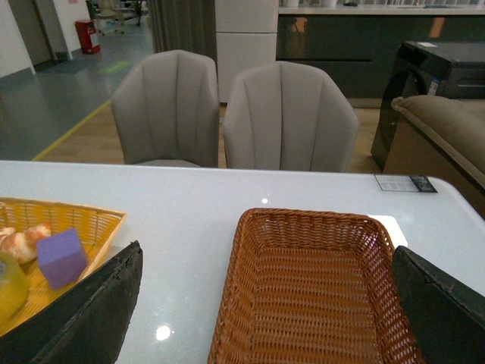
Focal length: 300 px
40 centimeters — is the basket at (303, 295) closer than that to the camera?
No.
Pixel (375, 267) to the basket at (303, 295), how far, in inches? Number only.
5.3
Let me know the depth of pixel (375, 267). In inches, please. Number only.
19.8
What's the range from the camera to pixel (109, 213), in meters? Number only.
0.564
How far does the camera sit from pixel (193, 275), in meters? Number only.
0.521
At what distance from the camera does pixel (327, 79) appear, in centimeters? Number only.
101.8
